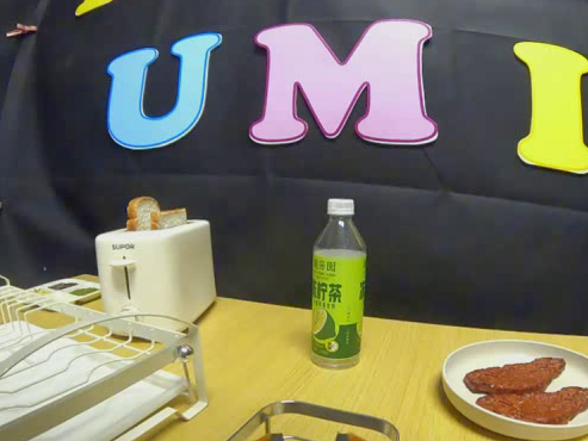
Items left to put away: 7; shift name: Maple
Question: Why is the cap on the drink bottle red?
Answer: It isn't red; the cap is white.

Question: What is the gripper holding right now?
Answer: Nothing, it looks empty.

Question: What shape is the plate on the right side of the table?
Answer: The plate is round.

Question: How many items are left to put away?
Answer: There are 7 items left to put away.

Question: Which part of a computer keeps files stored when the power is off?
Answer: The storage drive, such as an SSD.

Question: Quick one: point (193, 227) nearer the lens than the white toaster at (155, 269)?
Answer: Nope

